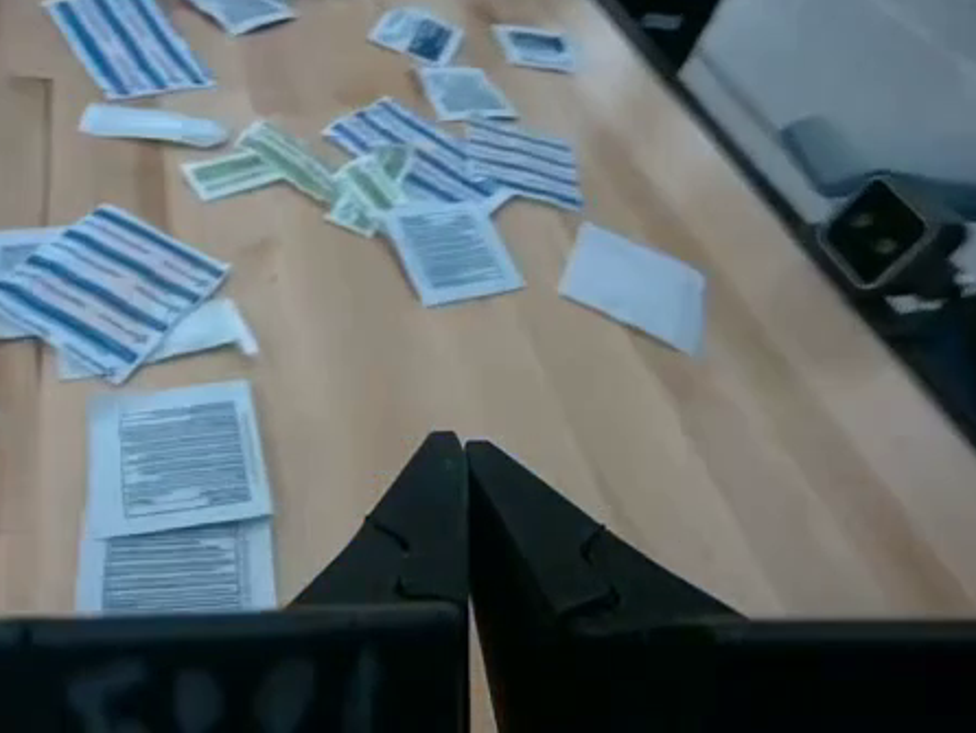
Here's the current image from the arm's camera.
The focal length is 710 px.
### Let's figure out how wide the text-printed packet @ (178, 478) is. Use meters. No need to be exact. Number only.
0.05

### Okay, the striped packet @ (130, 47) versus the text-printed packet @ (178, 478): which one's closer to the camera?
text-printed packet

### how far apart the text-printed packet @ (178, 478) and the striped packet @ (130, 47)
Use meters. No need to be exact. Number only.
0.24

